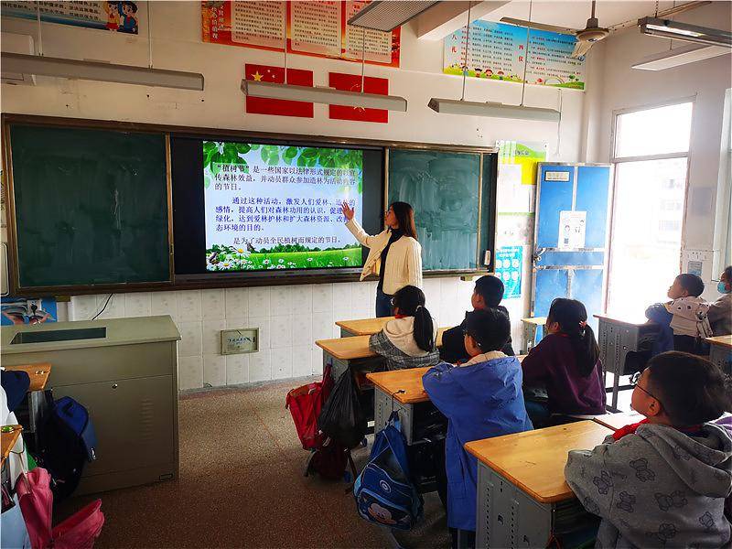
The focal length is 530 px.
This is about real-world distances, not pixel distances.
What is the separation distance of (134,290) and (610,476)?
137 inches

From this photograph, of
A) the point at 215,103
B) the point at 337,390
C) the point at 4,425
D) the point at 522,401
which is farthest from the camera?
the point at 215,103

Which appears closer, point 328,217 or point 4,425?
point 4,425

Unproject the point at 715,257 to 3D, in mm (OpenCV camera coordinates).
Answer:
(2969, -144, 4531)

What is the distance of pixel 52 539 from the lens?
6.03 feet

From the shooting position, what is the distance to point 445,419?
248 centimetres

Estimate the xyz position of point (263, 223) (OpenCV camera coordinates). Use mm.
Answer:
(-826, -411, 4312)

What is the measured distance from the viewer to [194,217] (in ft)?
13.4

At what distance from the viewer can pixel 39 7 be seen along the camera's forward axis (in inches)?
138

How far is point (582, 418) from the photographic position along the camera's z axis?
225 cm

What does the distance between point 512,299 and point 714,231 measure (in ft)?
6.04

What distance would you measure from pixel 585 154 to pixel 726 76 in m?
1.43

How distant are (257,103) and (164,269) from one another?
148 cm

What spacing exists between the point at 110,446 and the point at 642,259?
510 cm

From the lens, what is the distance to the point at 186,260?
408cm

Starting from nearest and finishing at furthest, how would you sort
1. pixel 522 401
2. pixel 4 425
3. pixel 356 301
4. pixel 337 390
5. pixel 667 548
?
1. pixel 667 548
2. pixel 4 425
3. pixel 522 401
4. pixel 337 390
5. pixel 356 301

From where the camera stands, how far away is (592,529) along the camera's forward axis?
1717 mm

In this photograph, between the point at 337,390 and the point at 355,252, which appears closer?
the point at 337,390

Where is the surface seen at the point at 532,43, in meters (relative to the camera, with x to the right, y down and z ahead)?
(1.63, -2.26, 5.21)

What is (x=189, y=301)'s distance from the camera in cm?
418

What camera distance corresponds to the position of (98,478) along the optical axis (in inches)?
105

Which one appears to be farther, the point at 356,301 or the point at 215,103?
the point at 356,301

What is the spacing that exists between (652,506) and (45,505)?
1893mm
